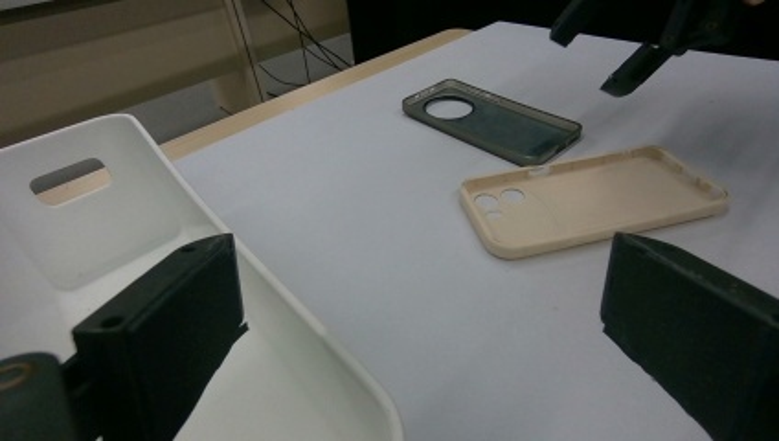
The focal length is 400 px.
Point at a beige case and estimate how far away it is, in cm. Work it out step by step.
Location: (594, 195)
Opposite edges: (471, 222), (706, 180)
Span in pixels = √((706 - 471)² + (222 - 180)²) = 239 px
True span ≈ 17.5 cm
Distance = focal length · true span / span in pixels = 400 · 17.5 / 239 = 29.3 cm
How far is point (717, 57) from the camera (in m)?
0.451
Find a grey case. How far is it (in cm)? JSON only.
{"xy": [491, 120], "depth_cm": 39.1}
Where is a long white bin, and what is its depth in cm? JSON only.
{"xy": [138, 210], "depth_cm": 26.8}
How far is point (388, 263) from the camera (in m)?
0.263
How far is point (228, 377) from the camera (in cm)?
21.0
